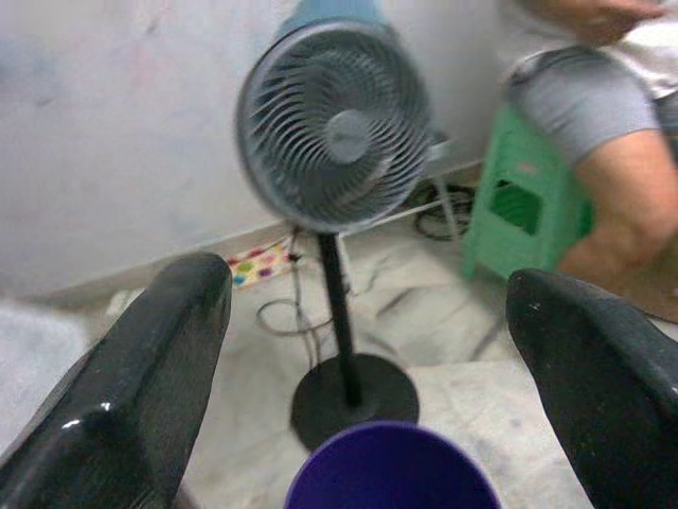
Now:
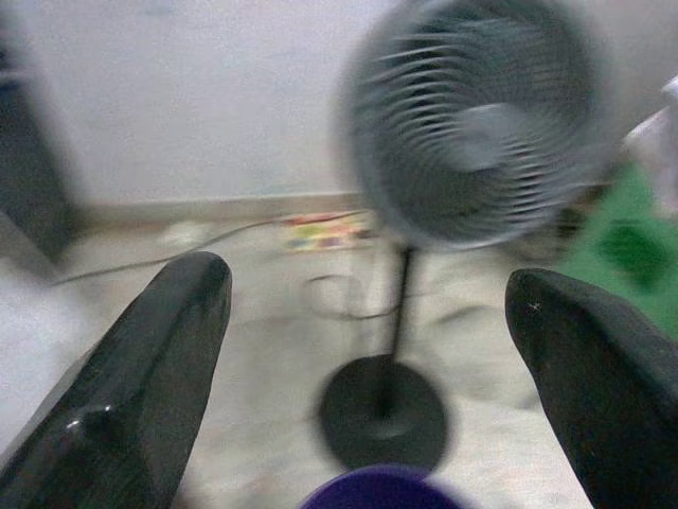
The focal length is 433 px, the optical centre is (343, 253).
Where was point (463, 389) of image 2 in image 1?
[418, 360]
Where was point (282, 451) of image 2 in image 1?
[274, 463]
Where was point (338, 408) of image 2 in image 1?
[314, 409]
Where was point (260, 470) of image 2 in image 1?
[258, 486]
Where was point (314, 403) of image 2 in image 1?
[290, 413]
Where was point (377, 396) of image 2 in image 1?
[345, 384]
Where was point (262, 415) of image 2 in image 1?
[246, 438]
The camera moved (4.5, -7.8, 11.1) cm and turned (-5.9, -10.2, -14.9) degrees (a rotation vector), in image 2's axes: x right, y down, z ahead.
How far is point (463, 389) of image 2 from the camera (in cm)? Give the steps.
Match in image 1: (418, 360)
Lens distortion: small
Corrected for the turn = (418, 360) rotated by (5.9, 10.2, 14.9) degrees = (472, 343)
Shift in y = 343 - 389 = -46 px
Pixels from centre = 343 - 253 = 90 px
Depth = (focal length * move down - pixels from centre * move ahead) / shift = (433 * (-7.8) - 90 * 11.1) / (-46) = (-3377.4 - 999) / (-46) = -4376.4 / (-46) = 95.1 cm
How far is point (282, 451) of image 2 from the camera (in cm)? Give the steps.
Match in image 1: (274, 463)
Lens distortion: small
Corrected for the turn = (274, 463) rotated by (5.9, 10.2, 14.9) degrees = (309, 394)
Shift in y = 394 - 451 = -57 px
Pixels from centre = 394 - 253 = 141 px
Depth = (focal length * move down - pixels from centre * move ahead) / shift = (433 * (-7.8) - 141 * 11.1) / (-57) = (-3377.4 - 1565.1) / (-57) = -4942.5 / (-57) = 86.7 cm
